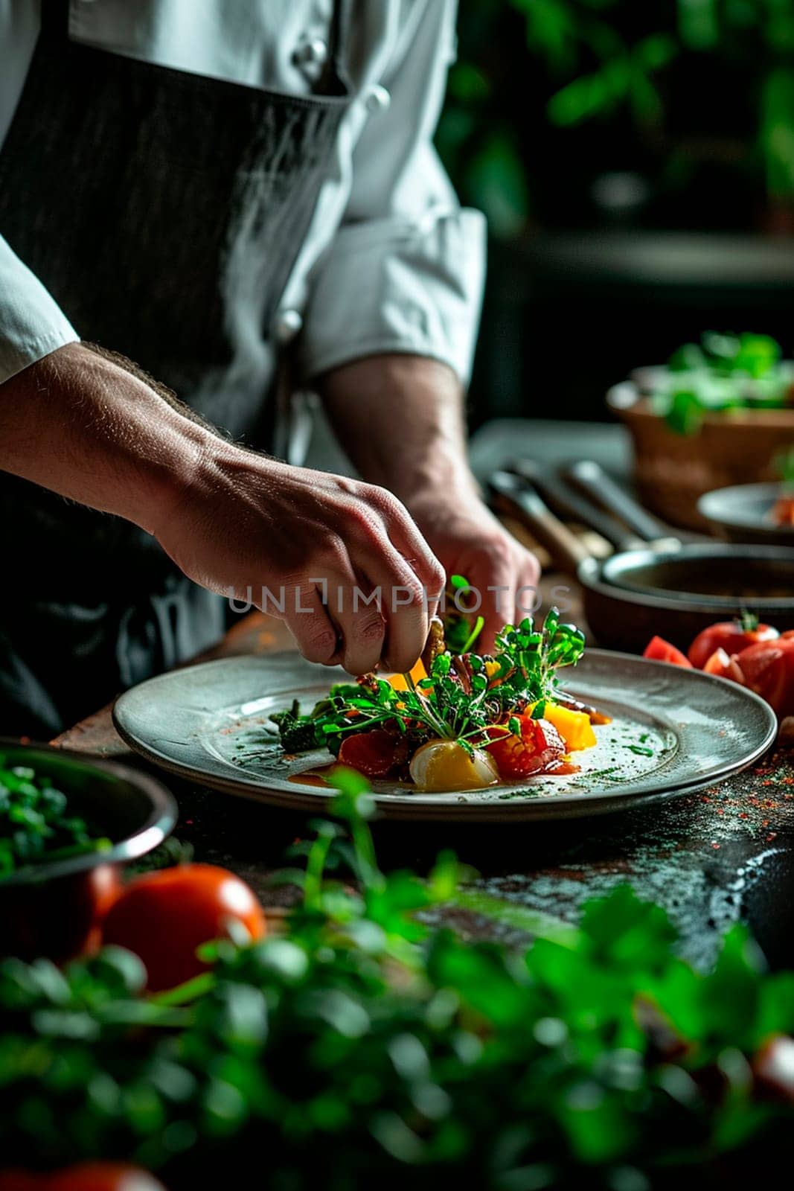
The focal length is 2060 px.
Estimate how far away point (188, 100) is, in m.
1.239
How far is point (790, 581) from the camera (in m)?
1.302
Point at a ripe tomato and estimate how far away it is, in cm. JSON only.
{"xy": [180, 918], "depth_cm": 73.8}
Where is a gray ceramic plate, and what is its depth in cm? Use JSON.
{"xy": [609, 778], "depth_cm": 95.5}
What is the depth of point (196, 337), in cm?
130.3
